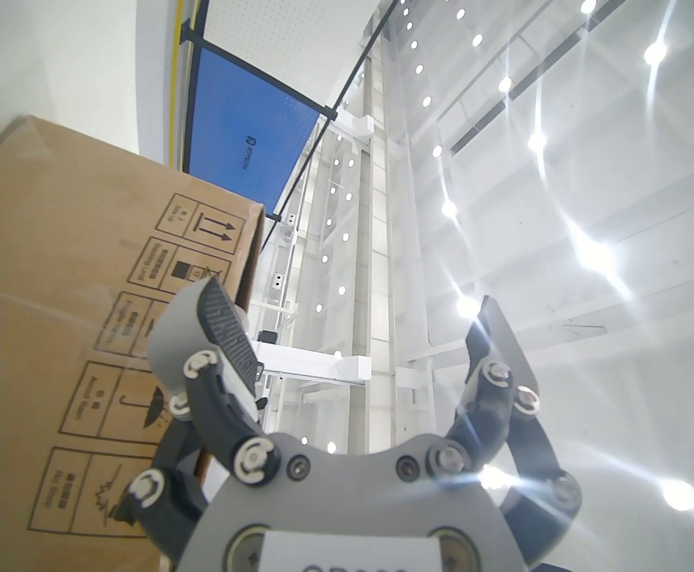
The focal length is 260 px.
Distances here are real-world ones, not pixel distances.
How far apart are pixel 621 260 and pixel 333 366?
16.735ft

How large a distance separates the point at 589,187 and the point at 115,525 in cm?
454.1

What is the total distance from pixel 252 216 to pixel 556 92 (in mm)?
5296

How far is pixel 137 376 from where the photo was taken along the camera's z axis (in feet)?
0.40

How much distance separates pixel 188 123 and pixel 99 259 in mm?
2766

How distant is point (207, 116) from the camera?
2104 mm

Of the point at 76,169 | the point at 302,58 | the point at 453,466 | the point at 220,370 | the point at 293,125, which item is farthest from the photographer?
the point at 293,125

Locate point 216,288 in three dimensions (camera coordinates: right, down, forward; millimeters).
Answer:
(-53, 1, 98)

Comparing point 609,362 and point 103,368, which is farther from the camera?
point 609,362

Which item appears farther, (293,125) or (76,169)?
(293,125)

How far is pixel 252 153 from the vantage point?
93.47 inches

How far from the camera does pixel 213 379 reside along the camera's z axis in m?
0.08

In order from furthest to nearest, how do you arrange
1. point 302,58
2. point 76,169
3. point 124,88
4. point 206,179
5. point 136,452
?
point 206,179
point 302,58
point 124,88
point 76,169
point 136,452

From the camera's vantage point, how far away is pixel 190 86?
6.250ft

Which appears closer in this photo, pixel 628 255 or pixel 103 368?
pixel 103 368

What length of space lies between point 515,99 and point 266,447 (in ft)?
18.94

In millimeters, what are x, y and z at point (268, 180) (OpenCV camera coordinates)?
(-873, -1085, 2631)

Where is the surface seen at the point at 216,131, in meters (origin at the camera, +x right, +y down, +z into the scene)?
(-1.208, -1.361, 2.205)

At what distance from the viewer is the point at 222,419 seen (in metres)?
0.07

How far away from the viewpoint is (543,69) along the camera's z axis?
3676 mm

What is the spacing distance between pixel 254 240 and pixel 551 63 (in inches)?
223.35

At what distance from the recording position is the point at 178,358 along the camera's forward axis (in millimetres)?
83

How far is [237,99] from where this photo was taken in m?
1.99
